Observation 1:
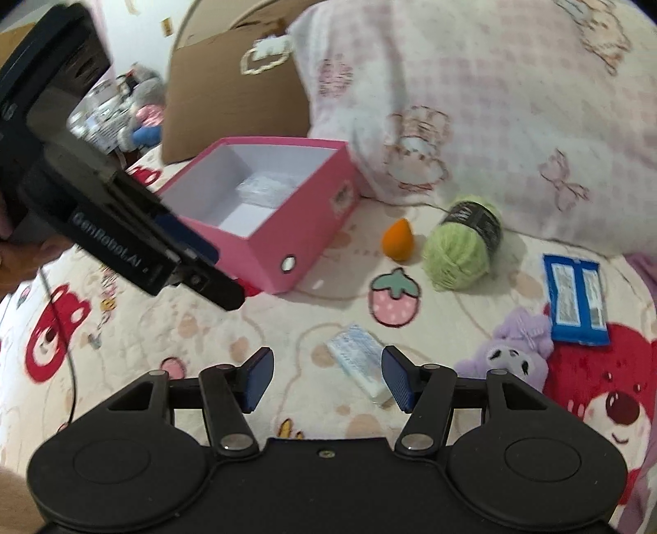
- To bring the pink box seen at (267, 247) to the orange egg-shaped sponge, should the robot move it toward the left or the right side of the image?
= right
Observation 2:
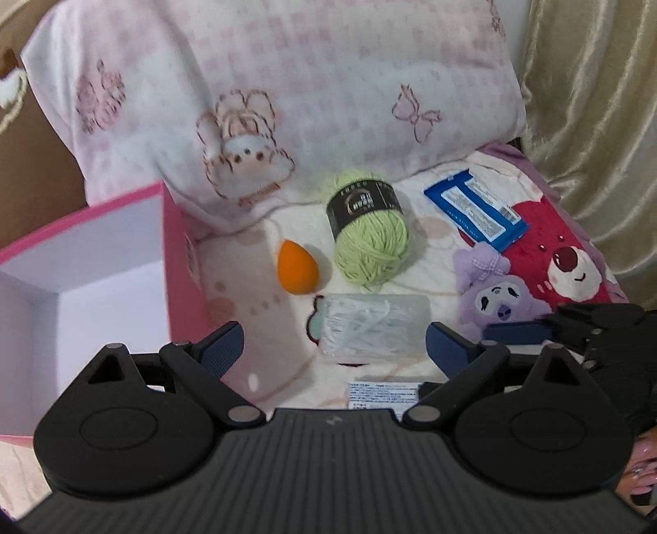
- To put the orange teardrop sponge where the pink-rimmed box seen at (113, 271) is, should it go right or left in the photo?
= left
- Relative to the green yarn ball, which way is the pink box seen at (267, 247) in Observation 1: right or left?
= left
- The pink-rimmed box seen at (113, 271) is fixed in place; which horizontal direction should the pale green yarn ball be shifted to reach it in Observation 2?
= left
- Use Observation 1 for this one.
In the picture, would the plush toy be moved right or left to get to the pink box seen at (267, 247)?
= left
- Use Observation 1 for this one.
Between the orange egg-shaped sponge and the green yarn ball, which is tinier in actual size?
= orange egg-shaped sponge
